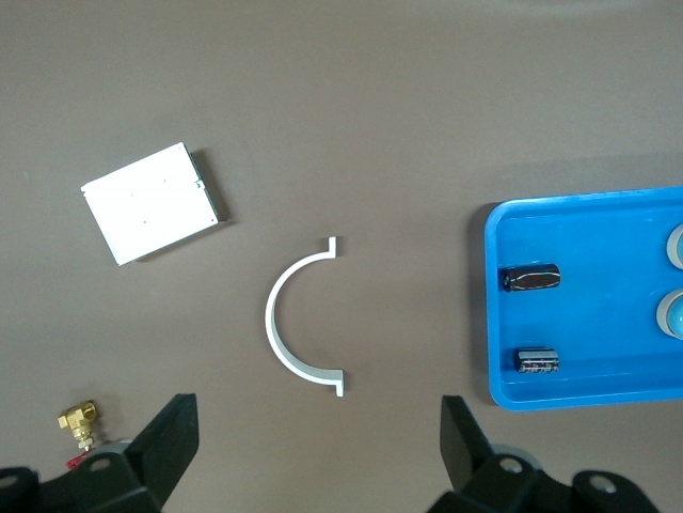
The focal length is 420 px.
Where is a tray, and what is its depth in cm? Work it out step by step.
Location: (605, 237)
Opposite edges: (582, 194), (589, 404)
Span in the image = sqrt((589 - 582)**2 + (404 - 194)**2) = 210 px
True span ~ 26.0 cm
Depth = focal length * true span / span in the image = 420 * 26.0 / 210 = 52.0 cm
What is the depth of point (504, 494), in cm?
9.3
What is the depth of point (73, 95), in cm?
49.0
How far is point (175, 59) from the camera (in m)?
0.486
